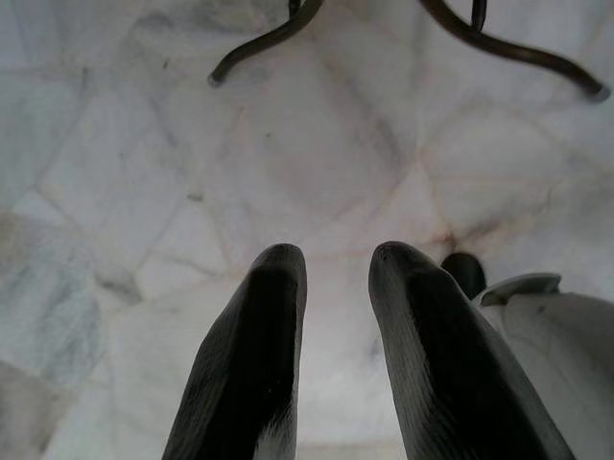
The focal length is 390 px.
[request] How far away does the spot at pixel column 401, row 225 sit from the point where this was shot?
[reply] Looks like 64.9 cm.
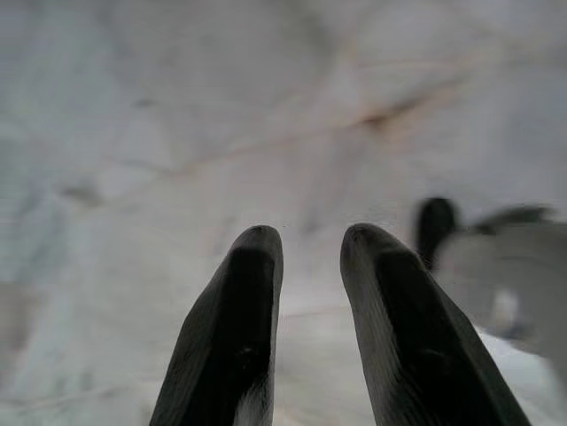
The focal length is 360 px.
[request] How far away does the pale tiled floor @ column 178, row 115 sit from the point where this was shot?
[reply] Looks like 80.2 cm.
